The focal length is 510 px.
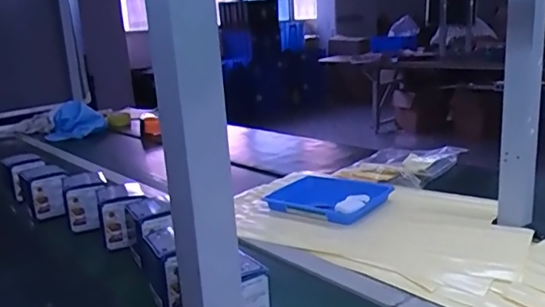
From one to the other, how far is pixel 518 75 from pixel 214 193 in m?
0.572

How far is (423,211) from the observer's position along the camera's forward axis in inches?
36.13

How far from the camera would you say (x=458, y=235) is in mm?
814

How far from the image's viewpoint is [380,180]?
3.637 feet

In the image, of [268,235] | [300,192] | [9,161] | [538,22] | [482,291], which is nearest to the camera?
[482,291]

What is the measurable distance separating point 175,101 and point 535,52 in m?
0.615

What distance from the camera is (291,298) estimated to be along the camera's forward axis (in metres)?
0.820

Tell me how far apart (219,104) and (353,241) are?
549 mm

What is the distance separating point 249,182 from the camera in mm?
1302

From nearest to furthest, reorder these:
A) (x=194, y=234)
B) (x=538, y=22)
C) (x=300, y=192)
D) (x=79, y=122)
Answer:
(x=194, y=234), (x=538, y=22), (x=300, y=192), (x=79, y=122)

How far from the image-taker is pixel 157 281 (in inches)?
26.72

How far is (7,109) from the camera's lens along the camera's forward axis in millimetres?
2441

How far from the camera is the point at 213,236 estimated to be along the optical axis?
1.416 ft

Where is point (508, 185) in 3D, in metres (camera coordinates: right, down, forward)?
(0.384, 0.052, 0.825)

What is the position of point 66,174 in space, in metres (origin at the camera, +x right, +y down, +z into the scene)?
(-0.461, 0.047, 1.134)

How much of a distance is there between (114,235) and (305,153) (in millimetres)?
736

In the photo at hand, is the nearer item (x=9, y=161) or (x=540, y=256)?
(x=540, y=256)

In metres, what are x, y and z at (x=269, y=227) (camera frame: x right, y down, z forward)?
(-0.005, 0.142, 0.971)

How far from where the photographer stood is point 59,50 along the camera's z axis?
2614 millimetres

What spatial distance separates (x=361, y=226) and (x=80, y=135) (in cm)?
157.8

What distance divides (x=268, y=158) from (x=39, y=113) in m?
1.556

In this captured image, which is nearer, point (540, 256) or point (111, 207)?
point (540, 256)
